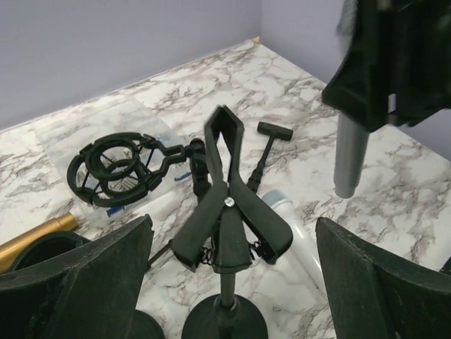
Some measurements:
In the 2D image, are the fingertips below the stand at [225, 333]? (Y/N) N.
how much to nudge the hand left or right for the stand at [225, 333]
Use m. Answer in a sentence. Measured sideways from the fingers, the position of the stand at [225, 333] is 0.018 m to the left.
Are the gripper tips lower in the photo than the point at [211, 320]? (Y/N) N.
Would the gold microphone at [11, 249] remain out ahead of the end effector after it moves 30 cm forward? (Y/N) N
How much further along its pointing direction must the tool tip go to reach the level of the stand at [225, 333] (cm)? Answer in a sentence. The forward offset of the stand at [225, 333] from the gripper's fingertips along the gripper's axis is 1.0 cm.
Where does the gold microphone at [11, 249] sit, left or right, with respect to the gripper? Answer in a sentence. In the photo, the gold microphone at [11, 249] is found to the left of the gripper.
